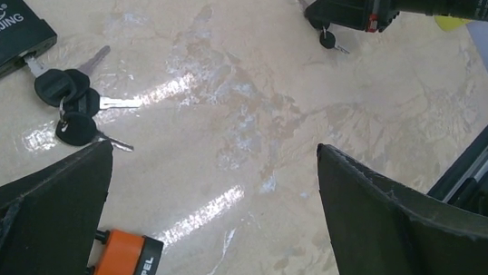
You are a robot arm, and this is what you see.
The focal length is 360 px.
Q: If pixel size alone were used to judge real size, would that method underestimate or overestimate the orange padlock @ (124, 270) relative to the key @ (326, 38)?
A: overestimate
Q: If a box is put right beside the orange padlock @ (124, 270) on its left-hand side in the picture, is it horizontally closer to the key @ (326, 38) than the orange padlock @ (124, 270) is?
A: no
Q: After turning the picture upside down, would the orange padlock @ (124, 270) end up nearer the bottom edge than the key @ (326, 38)?
A: no
Q: If a flashlight at the key @ (326, 38) were aimed straight at the orange padlock @ (124, 270), which way across the photo would its beam point, right or left?
A: left
Q: Tearing strips off a print of this image starting at its bottom, which of the key @ (326, 38) or the orange padlock @ (124, 270) is torn away first?
A: the orange padlock
Q: If grasping right here misses the black padlock @ (0, 30), was the gripper too far to the right or left in the camera view?
A: right
